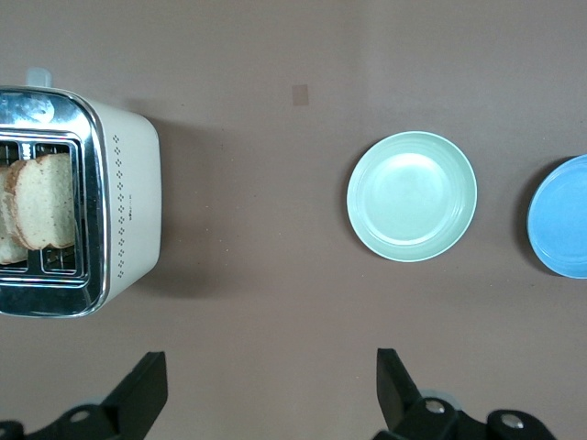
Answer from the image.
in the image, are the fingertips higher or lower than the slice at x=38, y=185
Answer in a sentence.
The fingertips are lower in the image.
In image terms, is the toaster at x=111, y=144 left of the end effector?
Yes
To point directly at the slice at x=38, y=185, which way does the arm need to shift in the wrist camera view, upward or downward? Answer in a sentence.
Shift up, then it points at the slice at x=38, y=185.
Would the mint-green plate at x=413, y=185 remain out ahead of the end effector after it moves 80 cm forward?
No
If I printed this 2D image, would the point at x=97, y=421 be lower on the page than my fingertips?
Yes.
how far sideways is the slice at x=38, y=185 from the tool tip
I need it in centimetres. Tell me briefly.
Around 25.2 cm left.
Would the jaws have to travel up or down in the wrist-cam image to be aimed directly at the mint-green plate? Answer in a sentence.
Shift up, then it points at the mint-green plate.
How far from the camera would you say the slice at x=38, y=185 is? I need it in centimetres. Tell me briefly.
Around 35.7 cm.
